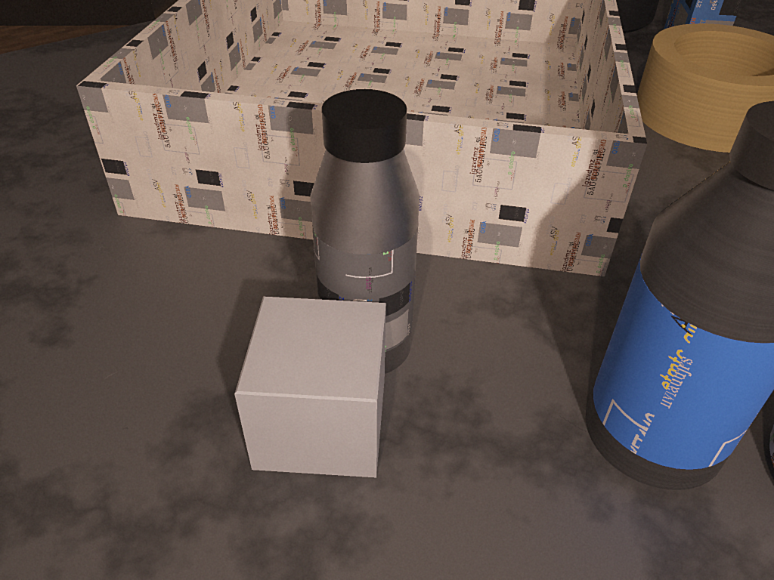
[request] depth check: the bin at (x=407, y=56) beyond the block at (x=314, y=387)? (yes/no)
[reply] Yes.
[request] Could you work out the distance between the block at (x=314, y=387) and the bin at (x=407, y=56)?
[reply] About 39.5 centimeters.
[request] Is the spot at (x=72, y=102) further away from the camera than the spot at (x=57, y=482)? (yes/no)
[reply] Yes.
